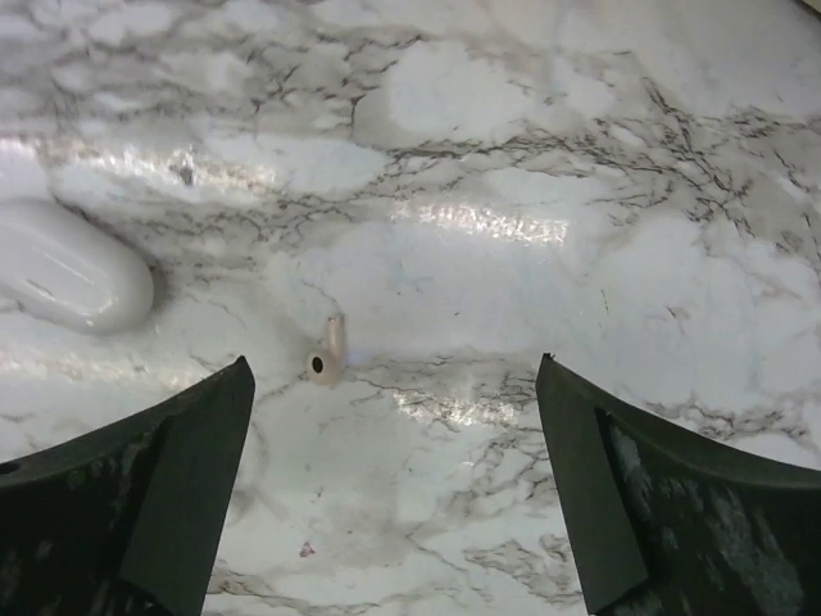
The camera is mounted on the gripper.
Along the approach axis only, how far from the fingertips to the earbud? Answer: About 1.8 in
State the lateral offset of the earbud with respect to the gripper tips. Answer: Left: 1.3 in
